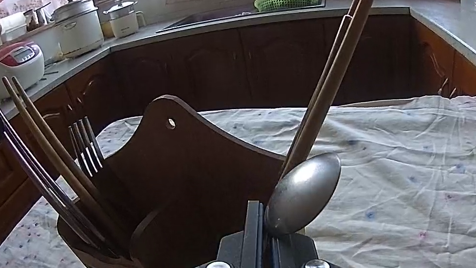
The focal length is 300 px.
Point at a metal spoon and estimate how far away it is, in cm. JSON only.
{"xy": [304, 193], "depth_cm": 9.7}
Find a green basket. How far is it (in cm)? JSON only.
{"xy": [287, 0], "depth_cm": 115.1}
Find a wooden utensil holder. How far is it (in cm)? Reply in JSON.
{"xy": [187, 182], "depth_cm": 17.1}
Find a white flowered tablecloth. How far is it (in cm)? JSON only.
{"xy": [450, 187], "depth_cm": 27.8}
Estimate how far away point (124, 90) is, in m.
1.43
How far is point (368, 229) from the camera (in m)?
0.26
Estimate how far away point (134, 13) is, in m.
1.45
